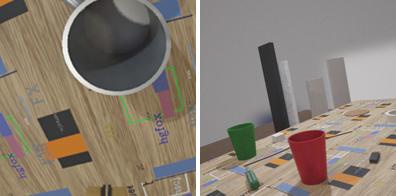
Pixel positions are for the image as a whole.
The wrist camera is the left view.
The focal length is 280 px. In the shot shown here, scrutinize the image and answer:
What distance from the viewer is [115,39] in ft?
0.924

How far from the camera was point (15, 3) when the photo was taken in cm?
27.5

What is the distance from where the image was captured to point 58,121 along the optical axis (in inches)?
13.02

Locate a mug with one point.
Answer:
[112, 37]

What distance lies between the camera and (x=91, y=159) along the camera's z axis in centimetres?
35.1

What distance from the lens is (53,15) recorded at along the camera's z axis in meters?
0.279

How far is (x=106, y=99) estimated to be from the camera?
0.315 m

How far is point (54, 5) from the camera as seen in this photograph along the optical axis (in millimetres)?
275

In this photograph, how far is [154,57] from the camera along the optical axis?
21.0cm
